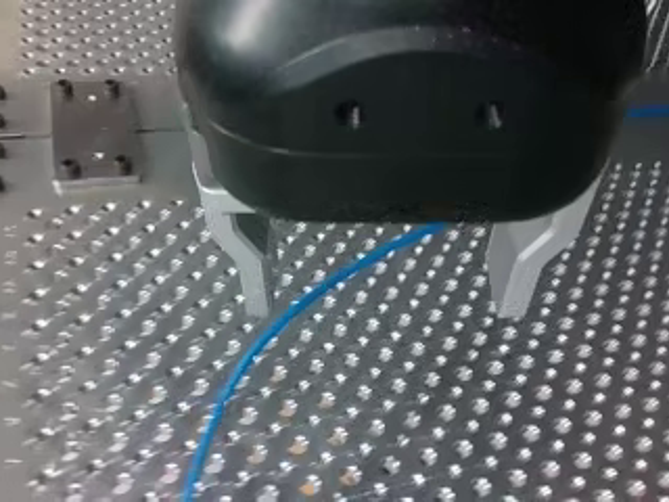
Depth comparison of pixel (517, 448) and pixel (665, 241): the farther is pixel (665, 241).
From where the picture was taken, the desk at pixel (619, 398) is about 13.8 inches away.
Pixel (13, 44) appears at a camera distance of 18.5 inches.
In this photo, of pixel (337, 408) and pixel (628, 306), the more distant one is pixel (628, 306).
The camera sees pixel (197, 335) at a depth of 13.1 inches.
